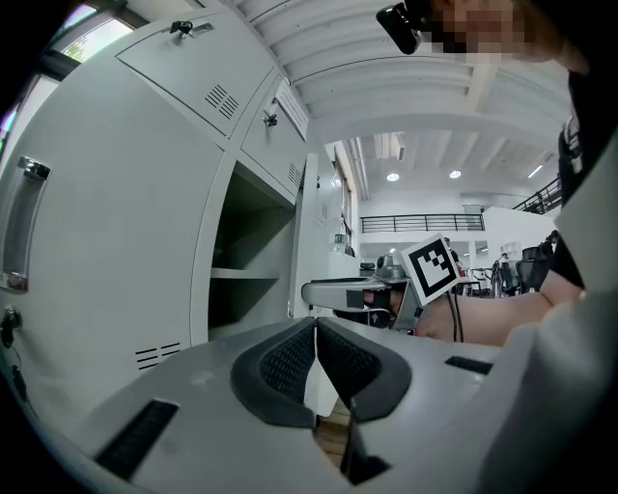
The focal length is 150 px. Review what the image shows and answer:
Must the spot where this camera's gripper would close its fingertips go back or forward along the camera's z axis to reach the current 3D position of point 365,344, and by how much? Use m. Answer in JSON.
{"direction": "back", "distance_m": 0.047}

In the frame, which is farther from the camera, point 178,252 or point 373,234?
point 373,234

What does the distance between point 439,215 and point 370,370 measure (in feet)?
23.304

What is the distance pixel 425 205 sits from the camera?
509.0 centimetres

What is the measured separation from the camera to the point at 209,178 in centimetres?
19.4

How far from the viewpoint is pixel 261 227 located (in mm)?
532

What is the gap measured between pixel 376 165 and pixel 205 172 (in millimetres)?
6142

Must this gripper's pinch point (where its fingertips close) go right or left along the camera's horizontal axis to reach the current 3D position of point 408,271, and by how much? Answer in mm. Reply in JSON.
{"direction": "right", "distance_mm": 96}

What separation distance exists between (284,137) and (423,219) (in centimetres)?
672.0

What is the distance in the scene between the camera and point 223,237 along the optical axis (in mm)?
617

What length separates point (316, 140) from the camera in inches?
24.34

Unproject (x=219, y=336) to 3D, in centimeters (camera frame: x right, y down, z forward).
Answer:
(-27.6, 27.0, 35.7)

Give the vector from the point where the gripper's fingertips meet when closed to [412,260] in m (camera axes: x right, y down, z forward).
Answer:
(0.102, -0.039, 0.030)

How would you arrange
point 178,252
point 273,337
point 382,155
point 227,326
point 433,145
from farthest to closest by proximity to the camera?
point 382,155 → point 433,145 → point 227,326 → point 178,252 → point 273,337

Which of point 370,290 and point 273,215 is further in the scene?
point 273,215

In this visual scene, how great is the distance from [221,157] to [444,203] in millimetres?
7534

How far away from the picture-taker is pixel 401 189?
556.3 cm

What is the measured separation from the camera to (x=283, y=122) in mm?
373

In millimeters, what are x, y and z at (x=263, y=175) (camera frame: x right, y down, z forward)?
(-113, -168, 313)

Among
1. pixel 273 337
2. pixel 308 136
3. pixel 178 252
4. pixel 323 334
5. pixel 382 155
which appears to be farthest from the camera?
pixel 382 155

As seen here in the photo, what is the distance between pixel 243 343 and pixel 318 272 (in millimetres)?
558

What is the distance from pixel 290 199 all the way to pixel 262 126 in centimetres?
21.1

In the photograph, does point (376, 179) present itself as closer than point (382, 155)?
No

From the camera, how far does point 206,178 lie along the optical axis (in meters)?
0.189

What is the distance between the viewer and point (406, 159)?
421.7 cm

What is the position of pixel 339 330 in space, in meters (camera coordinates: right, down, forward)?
(0.017, 0.052, 0.082)

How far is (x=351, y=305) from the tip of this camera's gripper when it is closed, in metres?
0.068
